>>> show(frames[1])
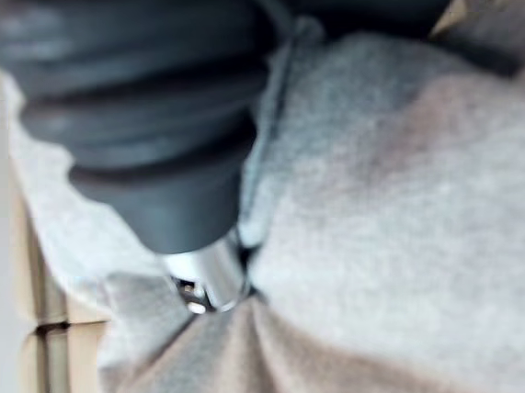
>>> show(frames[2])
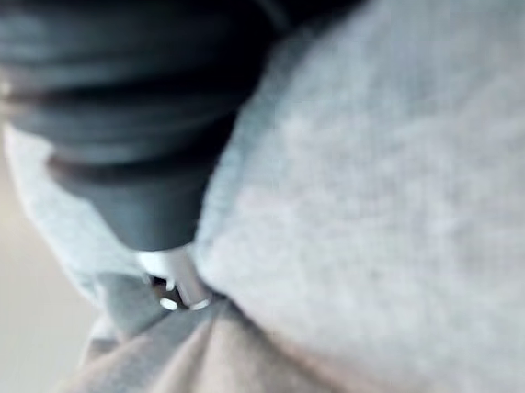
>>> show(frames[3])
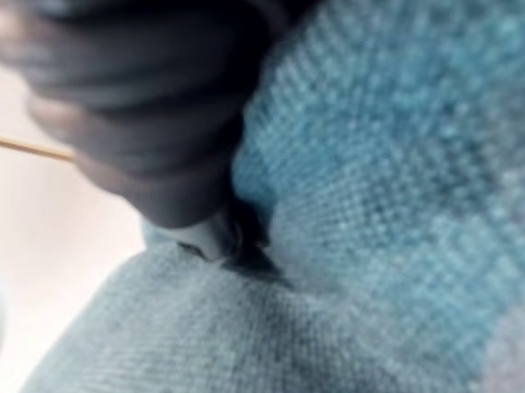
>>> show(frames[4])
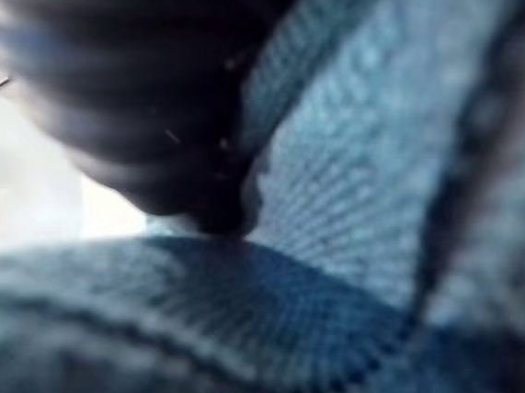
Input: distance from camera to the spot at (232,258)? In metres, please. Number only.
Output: 0.066
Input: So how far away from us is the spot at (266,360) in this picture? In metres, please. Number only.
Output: 0.044
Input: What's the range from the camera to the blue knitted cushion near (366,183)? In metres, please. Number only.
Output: 0.056
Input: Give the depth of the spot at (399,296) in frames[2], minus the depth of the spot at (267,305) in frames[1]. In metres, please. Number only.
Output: -0.022
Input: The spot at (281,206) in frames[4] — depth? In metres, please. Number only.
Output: 0.071
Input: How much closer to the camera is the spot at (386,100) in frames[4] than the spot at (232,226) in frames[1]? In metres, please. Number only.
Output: 0.030
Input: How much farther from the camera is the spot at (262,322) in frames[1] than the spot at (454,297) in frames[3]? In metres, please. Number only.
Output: 0.020
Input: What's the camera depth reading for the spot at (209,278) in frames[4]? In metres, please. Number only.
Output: 0.057
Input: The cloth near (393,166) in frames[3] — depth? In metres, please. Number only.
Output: 0.065
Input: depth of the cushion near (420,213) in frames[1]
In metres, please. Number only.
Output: 0.067
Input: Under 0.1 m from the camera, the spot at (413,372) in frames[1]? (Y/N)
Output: Y.
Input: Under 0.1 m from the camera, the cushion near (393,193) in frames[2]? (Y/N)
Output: Y.
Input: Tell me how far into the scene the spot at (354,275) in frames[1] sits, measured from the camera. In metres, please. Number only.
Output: 0.074
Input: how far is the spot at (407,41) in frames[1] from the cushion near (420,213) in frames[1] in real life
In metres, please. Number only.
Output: 0.041
